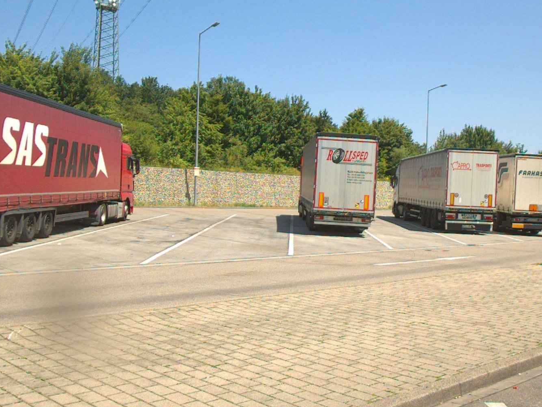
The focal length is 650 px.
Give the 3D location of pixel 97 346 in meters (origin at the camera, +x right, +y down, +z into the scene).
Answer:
(-1.62, 1.28, 6.23)

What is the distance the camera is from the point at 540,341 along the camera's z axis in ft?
22.7

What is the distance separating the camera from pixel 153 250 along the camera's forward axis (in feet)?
60.5

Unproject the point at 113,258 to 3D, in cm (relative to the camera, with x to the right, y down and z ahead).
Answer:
(-392, 129, 1649)

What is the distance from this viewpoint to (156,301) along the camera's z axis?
9.71 meters

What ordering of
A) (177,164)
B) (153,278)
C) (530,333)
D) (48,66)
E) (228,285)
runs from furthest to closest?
(177,164) > (48,66) > (153,278) > (228,285) > (530,333)

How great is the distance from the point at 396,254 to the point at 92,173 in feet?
38.3

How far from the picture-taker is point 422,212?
37668 mm

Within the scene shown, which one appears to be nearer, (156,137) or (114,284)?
(114,284)

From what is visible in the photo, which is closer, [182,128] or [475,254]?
[475,254]

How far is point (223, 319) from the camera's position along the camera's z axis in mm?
7674

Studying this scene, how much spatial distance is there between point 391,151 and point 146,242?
173 ft

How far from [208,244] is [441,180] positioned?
15900mm

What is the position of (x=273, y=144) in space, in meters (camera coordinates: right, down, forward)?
(0.25, -4.97, 57.70)

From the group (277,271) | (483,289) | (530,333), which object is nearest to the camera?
(530,333)

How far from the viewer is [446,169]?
104 ft

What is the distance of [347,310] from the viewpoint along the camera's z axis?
838 cm

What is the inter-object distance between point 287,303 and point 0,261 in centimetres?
891

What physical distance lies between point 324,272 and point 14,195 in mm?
9184

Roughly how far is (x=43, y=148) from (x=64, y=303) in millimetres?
11398

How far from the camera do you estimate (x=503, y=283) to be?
1143 cm

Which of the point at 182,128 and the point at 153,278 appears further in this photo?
the point at 182,128

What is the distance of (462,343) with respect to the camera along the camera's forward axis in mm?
6686
